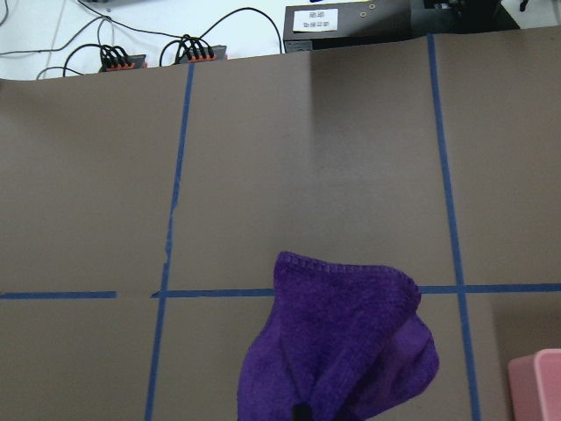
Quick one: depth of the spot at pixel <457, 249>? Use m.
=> 0.535
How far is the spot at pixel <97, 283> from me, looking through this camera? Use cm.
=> 59.6
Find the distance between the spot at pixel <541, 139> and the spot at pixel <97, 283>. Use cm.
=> 66.9
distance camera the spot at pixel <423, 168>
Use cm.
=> 58.0
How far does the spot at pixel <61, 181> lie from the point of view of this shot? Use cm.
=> 66.7
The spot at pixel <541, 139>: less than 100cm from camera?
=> yes
